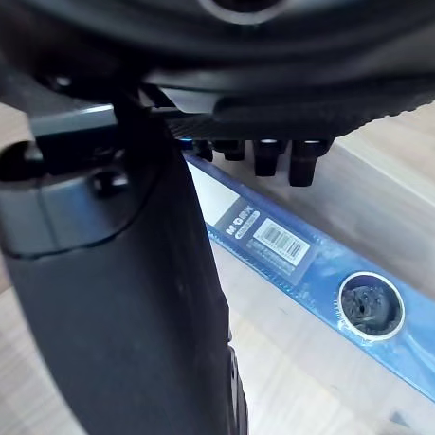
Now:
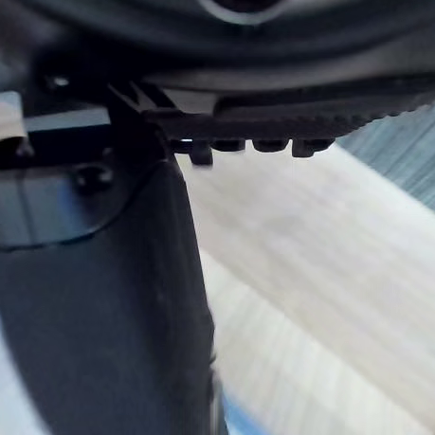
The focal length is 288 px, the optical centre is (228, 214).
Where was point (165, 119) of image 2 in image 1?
on the gripper
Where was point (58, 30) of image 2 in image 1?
on the gripper
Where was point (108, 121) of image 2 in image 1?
on the gripper
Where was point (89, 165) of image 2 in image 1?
on the gripper
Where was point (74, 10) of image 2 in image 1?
on the gripper
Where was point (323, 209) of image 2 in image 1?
out of view
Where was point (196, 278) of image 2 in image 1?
on the gripper
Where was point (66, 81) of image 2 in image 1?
on the gripper
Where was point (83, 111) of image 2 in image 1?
moved
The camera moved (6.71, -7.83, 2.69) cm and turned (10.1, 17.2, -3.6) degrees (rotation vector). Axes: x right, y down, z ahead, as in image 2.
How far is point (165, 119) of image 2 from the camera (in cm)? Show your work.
Same point in image 1: it moves with the camera, so can't triangulate
Estimated depth ≈ 6.8 cm
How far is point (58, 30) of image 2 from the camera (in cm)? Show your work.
Same point in image 1: it moves with the camera, so can't triangulate
Estimated depth ≈ 4.1 cm
